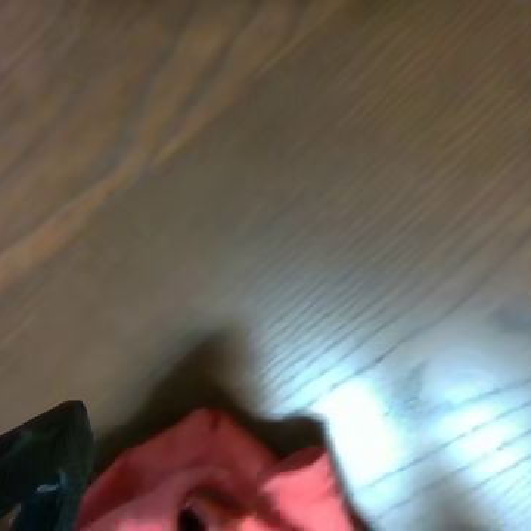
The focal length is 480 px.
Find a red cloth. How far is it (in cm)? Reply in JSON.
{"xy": [204, 471], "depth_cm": 26.7}
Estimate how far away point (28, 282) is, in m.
0.273
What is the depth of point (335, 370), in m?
0.282
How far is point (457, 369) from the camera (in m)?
0.281
